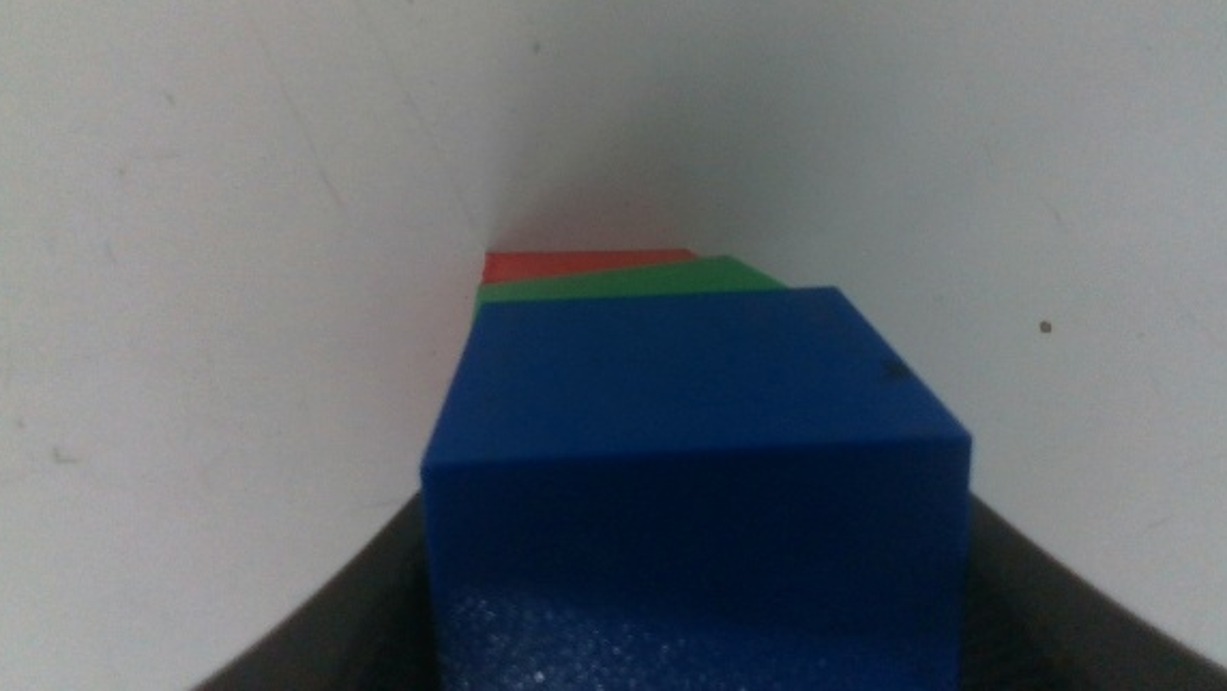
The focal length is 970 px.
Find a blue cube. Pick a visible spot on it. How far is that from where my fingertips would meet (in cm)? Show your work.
Where the fingertips would meet: at (687, 558), depth: about 11.9 cm
Blue cube: at (696, 462), depth: about 10.0 cm
Forward = object depth - fingertip depth = 10.0 - 11.9 = -1.9 cm
Right of the fingertips: about 0.0 cm
Down from the fingertips: about -1.5 cm
Total distance = sqrt(forward^2 + right^2 + down^2) = sqrt((-1.9)^2 + 0.0^2 + (-1.5)^2) = 2.4 cm
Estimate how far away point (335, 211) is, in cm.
22.7
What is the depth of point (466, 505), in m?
0.096
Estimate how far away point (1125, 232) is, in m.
0.260
